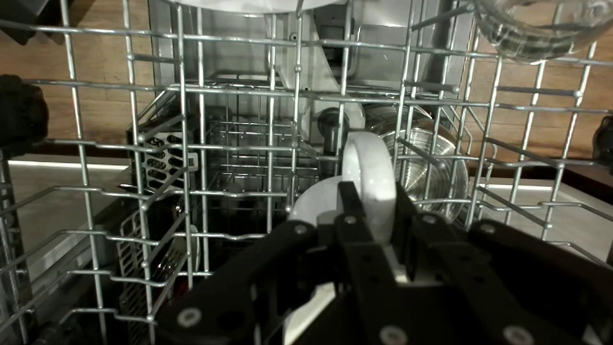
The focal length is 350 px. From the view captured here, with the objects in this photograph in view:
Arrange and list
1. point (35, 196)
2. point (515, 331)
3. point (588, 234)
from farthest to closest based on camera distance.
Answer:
point (588, 234) → point (35, 196) → point (515, 331)

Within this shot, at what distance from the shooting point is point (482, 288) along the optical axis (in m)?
0.086

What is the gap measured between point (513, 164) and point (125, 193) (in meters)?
0.331

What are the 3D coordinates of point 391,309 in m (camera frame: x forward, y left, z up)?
(0.077, -0.018, -0.030)

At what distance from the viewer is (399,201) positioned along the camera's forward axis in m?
0.152

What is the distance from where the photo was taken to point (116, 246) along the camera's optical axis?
17.35 inches

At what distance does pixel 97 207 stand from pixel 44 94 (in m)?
0.540

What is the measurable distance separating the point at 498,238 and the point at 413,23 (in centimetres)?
20.5

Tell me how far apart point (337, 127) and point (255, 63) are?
44.0cm

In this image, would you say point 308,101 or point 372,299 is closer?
point 372,299

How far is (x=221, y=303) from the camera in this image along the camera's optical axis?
87 millimetres

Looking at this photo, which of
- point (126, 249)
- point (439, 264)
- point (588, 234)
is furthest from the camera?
point (588, 234)

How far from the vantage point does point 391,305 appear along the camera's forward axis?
0.078 meters

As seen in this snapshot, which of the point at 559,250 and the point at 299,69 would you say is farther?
the point at 299,69

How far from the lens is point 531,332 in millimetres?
70

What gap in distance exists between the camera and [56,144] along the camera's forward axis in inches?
33.02

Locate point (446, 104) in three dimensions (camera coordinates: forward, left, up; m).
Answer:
(0.301, -0.118, 0.059)

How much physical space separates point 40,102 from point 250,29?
1.443ft

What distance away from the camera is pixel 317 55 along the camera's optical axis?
1.017 feet

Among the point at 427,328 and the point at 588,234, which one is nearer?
the point at 427,328

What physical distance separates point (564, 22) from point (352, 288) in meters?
0.169

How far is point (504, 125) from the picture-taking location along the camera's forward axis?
937 millimetres

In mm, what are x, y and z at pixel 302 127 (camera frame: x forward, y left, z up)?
(321, 5, 42)
